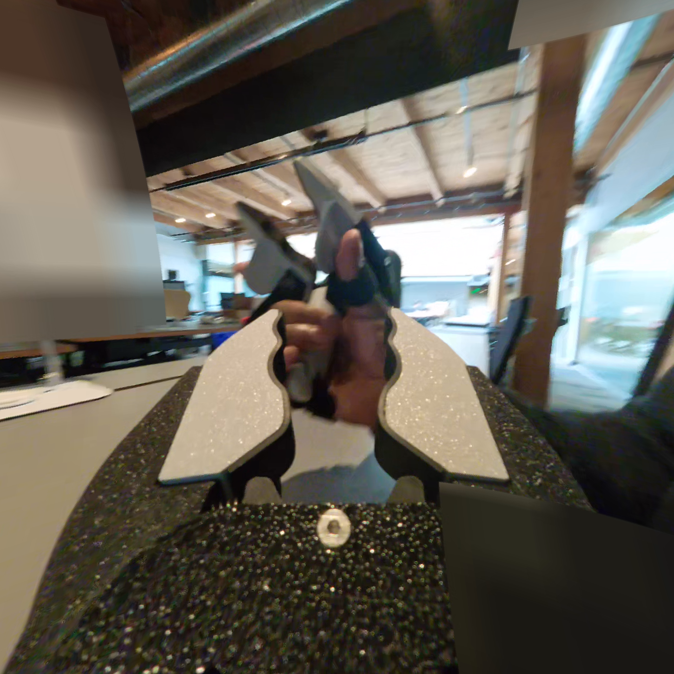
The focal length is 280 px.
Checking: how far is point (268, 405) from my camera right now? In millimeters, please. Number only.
79

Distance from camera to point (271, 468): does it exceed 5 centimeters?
Yes

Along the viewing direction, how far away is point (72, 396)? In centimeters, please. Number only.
46.1

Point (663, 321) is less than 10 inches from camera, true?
No

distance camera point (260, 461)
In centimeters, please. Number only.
6.7

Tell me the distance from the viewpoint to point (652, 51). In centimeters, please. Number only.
263.0

